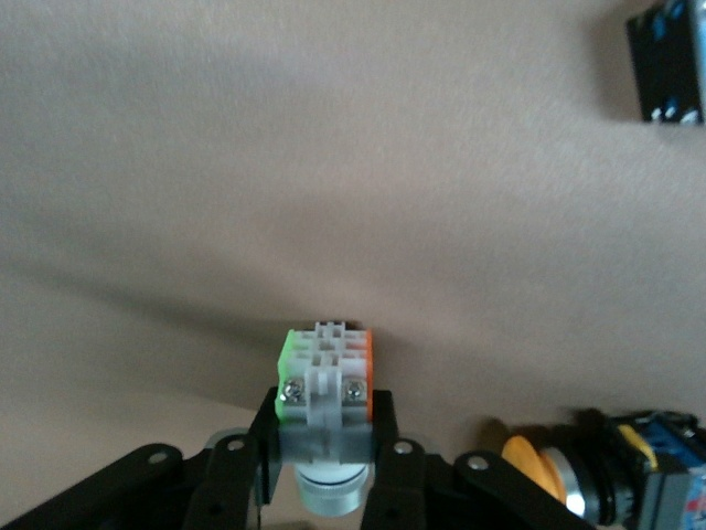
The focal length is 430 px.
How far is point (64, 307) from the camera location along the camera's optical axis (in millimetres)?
157

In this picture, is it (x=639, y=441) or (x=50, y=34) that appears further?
(x=639, y=441)

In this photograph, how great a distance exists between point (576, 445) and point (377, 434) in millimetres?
93

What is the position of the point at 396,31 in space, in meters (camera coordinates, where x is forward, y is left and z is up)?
(0.129, -0.012, 0.072)

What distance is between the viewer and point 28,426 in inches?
6.85

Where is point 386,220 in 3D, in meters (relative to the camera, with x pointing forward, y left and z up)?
(0.147, -0.010, 0.017)

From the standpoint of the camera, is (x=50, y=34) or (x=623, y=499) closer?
(x=50, y=34)

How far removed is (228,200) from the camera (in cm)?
14.5

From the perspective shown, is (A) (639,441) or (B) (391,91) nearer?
(B) (391,91)

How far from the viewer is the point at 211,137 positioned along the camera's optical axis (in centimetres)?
13.8

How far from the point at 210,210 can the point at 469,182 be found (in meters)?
0.088

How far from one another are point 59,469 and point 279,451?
11.5cm

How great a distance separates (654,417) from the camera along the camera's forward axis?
17.1cm

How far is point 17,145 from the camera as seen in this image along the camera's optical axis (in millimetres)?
139

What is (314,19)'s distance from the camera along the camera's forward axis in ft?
0.419

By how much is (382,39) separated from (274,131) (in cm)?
4.4

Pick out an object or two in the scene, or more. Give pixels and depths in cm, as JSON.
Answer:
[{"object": "white-bodied button", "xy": [325, 375], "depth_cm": 12.8}, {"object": "yellow-capped button", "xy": [541, 473], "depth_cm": 15.6}]

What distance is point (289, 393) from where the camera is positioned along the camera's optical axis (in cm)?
13.1
